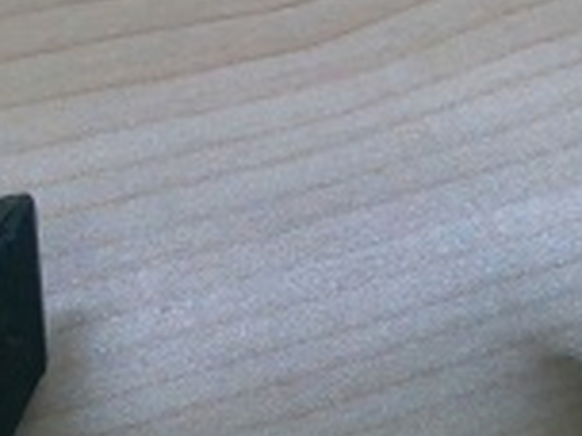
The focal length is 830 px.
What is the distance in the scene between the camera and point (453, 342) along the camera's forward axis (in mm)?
111

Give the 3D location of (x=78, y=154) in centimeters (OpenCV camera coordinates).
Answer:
(-3.1, -0.9, 12.1)

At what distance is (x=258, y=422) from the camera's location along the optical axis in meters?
0.10

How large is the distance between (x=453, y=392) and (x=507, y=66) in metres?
0.05

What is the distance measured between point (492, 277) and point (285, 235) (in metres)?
0.03

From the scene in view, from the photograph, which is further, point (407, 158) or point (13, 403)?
point (407, 158)

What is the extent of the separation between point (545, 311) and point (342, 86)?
1.76 inches

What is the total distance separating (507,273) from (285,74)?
45mm

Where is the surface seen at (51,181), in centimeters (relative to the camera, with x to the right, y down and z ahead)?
(-3.5, -0.5, 11.8)

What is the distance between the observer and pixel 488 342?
11.1 centimetres

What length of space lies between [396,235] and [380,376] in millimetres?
21

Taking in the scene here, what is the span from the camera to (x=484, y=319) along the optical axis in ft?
0.37

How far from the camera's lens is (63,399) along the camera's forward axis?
104 millimetres

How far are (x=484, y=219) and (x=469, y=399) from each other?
0.03 m

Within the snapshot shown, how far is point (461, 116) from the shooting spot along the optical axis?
128 mm

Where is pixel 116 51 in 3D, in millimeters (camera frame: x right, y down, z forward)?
(-28, -26, 130)

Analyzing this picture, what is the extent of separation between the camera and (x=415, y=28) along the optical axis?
13.5cm

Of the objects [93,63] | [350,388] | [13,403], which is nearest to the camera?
[13,403]

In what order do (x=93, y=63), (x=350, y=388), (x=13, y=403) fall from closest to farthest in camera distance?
(x=13, y=403)
(x=350, y=388)
(x=93, y=63)

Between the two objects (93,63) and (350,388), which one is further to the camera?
(93,63)

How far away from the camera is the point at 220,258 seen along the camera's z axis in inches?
4.50

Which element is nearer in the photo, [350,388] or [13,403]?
[13,403]

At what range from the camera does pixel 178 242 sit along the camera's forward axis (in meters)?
0.12
